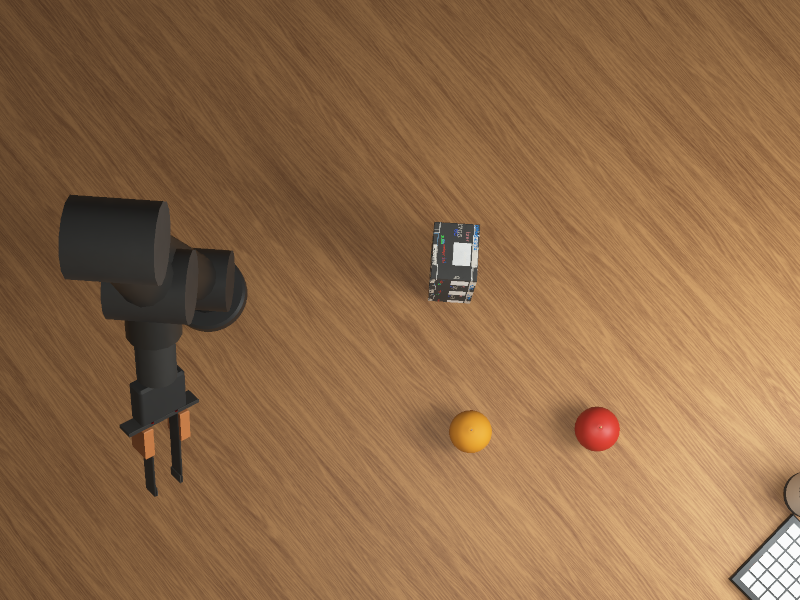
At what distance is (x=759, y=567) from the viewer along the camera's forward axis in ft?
6.39

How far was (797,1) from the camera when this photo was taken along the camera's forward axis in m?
2.10

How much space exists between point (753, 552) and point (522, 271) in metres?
0.52

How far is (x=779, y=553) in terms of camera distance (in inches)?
76.81

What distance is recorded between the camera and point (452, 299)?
6.559 ft

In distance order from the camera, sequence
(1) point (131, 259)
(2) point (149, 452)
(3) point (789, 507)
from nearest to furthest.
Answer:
(1) point (131, 259) → (2) point (149, 452) → (3) point (789, 507)

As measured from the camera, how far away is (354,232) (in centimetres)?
204.2

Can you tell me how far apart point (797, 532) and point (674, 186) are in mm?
528

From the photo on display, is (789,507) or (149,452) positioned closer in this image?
(149,452)

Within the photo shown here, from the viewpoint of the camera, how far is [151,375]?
1610 millimetres

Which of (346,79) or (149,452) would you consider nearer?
(149,452)

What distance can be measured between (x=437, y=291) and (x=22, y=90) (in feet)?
2.30

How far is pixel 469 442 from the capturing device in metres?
1.94

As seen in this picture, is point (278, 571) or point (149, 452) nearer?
point (149, 452)

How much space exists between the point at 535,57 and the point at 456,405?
53.7cm

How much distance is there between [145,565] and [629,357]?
754 mm

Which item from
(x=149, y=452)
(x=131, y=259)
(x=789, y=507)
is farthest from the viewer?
(x=789, y=507)

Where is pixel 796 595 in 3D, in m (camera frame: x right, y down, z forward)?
(0.555, 0.413, 1.942)

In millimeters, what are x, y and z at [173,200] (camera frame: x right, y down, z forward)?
(-335, -147, 2050)

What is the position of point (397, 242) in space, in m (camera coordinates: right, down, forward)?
(-0.004, -0.085, 2.040)

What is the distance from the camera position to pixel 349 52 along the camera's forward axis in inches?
82.16

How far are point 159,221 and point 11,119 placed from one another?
2.679ft

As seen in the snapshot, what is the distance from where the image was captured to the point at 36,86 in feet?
6.82
